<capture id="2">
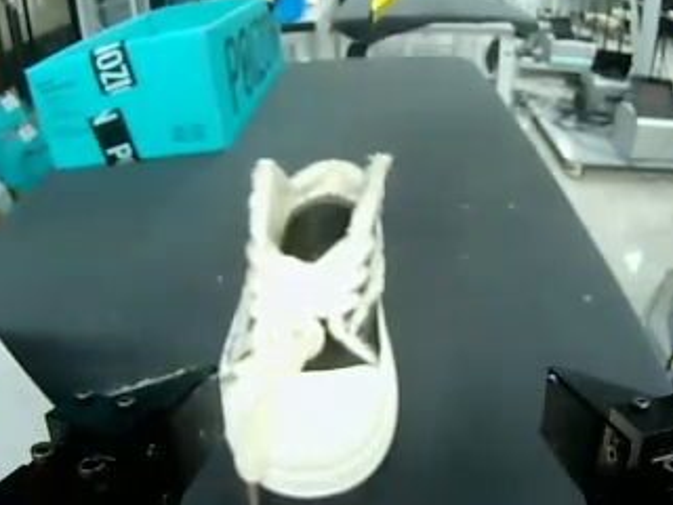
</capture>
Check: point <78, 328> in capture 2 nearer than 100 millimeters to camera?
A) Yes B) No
B
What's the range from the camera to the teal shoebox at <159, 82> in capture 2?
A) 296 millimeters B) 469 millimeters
B
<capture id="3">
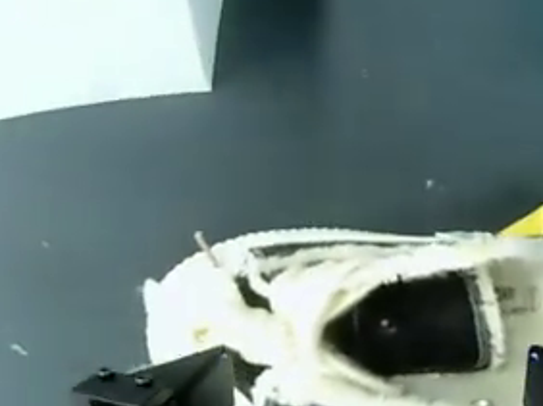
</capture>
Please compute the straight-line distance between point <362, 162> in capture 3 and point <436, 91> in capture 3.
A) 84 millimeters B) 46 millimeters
A
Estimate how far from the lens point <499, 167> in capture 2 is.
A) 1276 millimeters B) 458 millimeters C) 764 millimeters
B
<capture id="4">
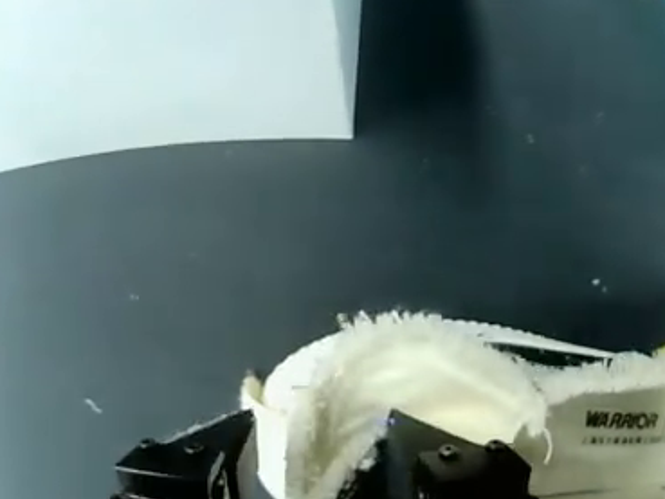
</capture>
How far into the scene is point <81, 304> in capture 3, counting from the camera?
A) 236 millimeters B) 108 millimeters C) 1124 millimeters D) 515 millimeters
A
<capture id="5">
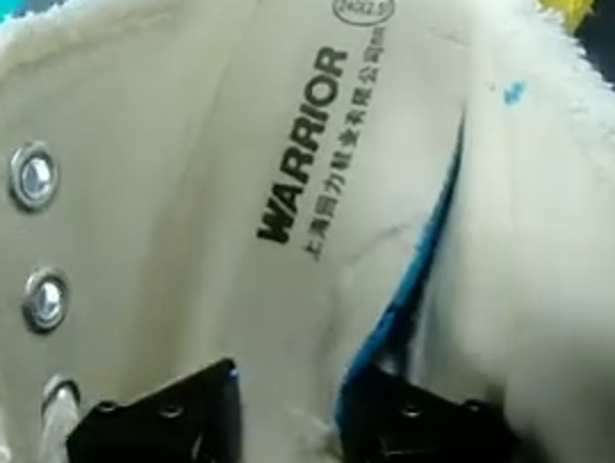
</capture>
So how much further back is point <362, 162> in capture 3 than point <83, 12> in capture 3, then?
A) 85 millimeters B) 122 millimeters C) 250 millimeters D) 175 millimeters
A
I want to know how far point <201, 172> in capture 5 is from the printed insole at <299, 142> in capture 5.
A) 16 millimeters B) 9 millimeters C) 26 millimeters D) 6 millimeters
C
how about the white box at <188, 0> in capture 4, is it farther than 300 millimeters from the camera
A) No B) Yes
A
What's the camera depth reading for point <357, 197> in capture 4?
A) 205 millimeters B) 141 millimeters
A
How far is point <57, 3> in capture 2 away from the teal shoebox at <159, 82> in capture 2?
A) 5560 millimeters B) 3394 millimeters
B
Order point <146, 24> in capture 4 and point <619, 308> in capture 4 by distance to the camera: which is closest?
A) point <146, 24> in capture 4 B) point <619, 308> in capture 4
A
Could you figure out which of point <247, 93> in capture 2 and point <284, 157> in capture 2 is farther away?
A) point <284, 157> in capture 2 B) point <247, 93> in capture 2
B
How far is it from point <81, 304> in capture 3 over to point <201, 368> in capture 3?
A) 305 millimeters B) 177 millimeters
B
